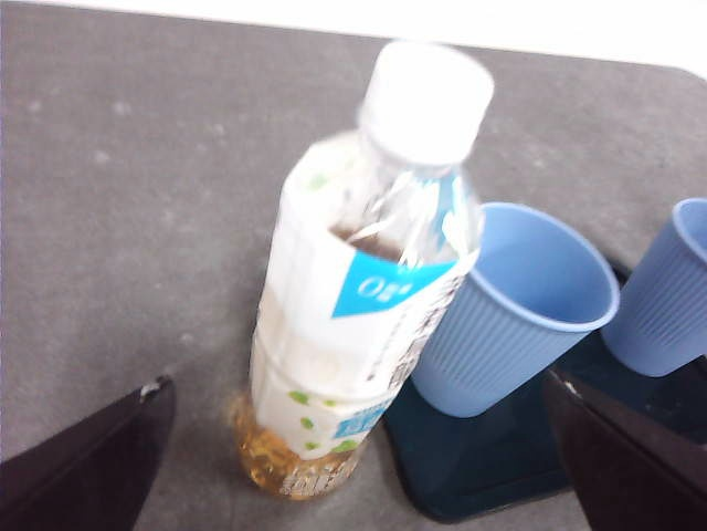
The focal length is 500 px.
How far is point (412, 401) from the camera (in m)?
0.301
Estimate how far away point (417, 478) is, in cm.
26.8
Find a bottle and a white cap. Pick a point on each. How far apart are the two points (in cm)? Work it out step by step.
Bottle: at (377, 235), depth ≈ 13.3 cm
White cap: at (428, 96), depth ≈ 12.1 cm
Gap in the image plane ≈ 3.4 cm
Depth gap = 13.3 - 12.1 = 1.2 cm
Distance = √(gap in the image plane² + depth gap²) = √(3.4² + 1.2²) = 3.6 cm
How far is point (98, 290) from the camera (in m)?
0.304
